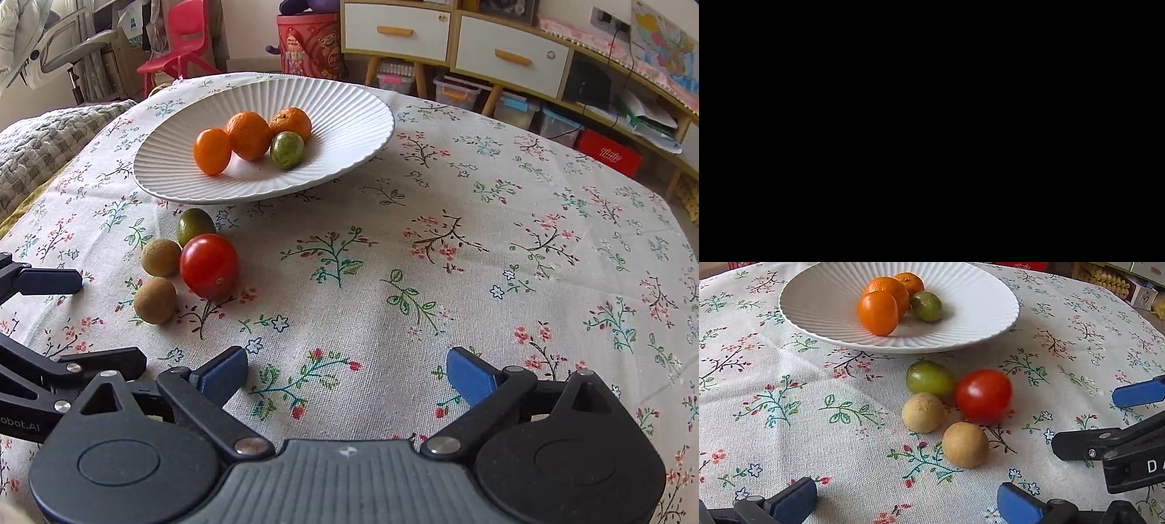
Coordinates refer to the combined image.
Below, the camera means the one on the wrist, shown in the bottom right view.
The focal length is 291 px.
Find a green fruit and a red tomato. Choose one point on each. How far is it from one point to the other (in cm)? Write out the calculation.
Green fruit: pixel (926, 306), depth ~ 24.5 cm
Red tomato: pixel (983, 396), depth ~ 17.3 cm
Difference across the image ~ 9.0 cm
Depth difference = 24.5 - 17.3 = 7.2 cm
Straight-line distance = sqrt(difference across the image**2 + depth difference**2) = sqrt(9.0**2 + 7.2**2) = 11.5 cm
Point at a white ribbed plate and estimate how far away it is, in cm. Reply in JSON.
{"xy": [822, 305], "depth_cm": 24.0}
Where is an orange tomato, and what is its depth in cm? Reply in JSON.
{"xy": [878, 313], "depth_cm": 21.2}
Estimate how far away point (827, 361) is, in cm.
21.7
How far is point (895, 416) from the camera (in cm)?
19.0
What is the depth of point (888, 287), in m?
0.231
